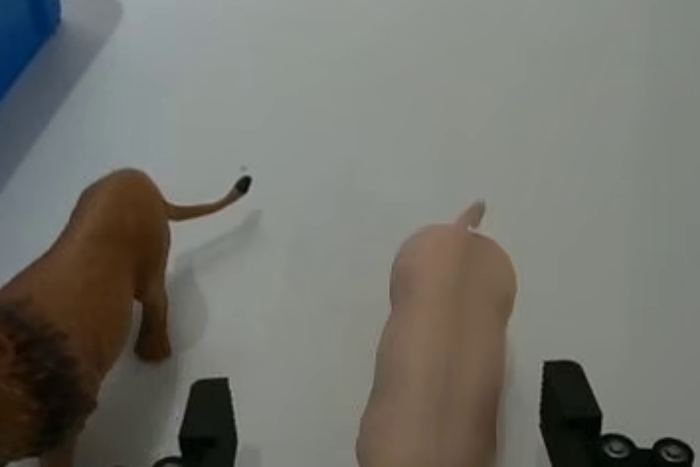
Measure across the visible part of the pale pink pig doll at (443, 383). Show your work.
Actual span ≈ 2.9 cm
Endpoints: (375, 368), (501, 396)
Span in pixels = √((501 - 375)² + (396 - 368)²) = 129 px
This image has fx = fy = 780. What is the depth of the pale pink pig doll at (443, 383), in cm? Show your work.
Distance = focal length · actual span / span in pixels = 780 · 2.9 / 129 = 17.5 cm
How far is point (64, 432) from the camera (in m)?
0.139
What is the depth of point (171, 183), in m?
0.247
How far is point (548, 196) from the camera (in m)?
0.258
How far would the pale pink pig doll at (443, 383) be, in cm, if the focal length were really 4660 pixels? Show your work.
Distance = focal length · actual span / span in pixels = 4660 · 2.9 / 129 = 104.8 cm
